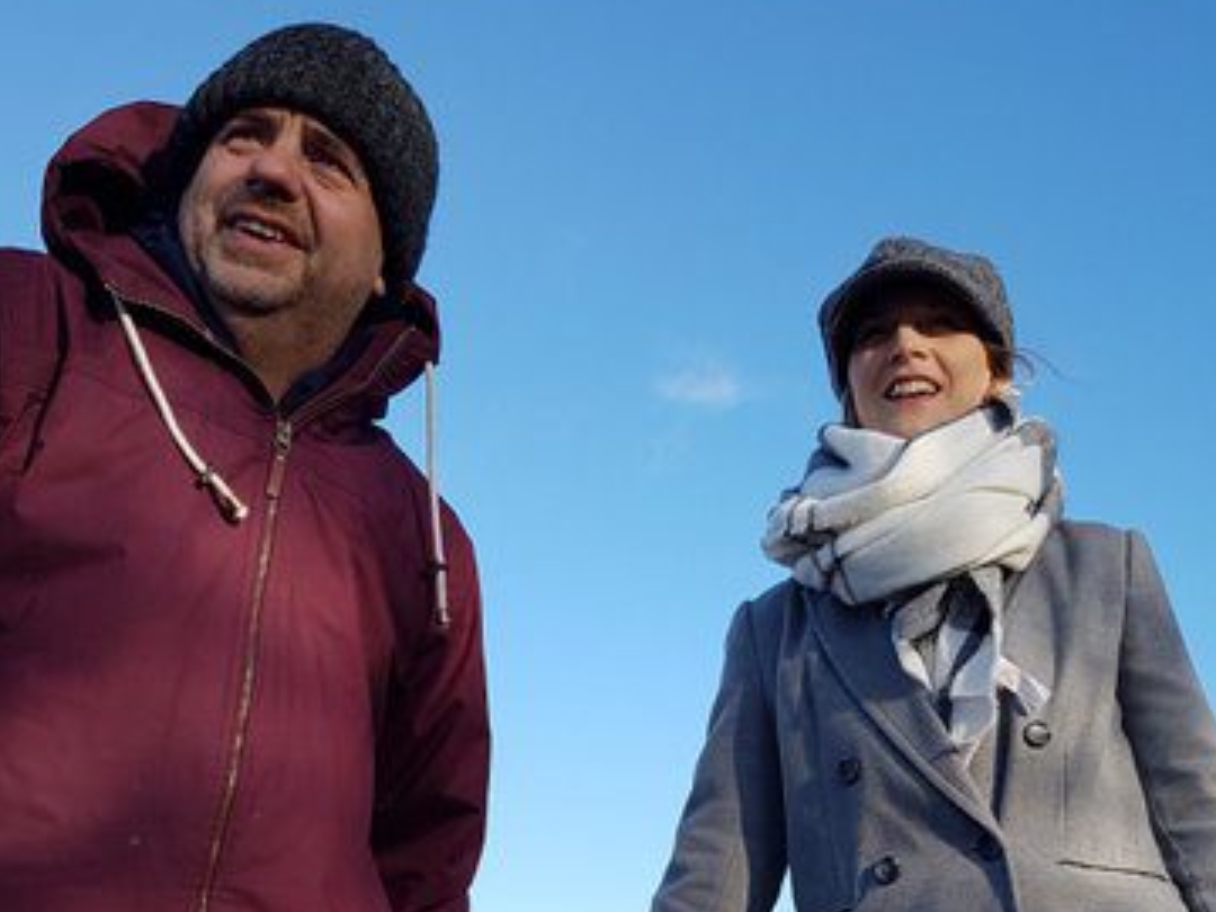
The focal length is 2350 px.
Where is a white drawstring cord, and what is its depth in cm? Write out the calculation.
Location: (434, 488)
Edge pixels: (427, 363), (440, 626)
Apparent size = sqrt((440 - 427)^2 + (626 - 363)^2) = 263 px
Real size: about 23.7 cm
Distance from the camera = focal length * real size / apparent size = 2350 * 23.7 / 263 = 211.8 cm
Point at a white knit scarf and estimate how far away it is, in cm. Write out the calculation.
Location: (930, 548)
Edge pixels: (883, 434), (994, 724)
Apparent size = sqrt((994 - 883)^2 + (724 - 434)^2) = 311 px
Real size: about 28.3 cm
Distance from the camera = focal length * real size / apparent size = 2350 * 28.3 / 311 = 213.8 cm
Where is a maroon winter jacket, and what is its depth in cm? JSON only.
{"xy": [103, 731], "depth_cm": 173.6}
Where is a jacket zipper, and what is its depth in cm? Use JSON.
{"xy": [221, 812], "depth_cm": 177.3}
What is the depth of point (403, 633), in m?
2.03
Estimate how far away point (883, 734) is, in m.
2.10
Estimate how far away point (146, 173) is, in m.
2.01
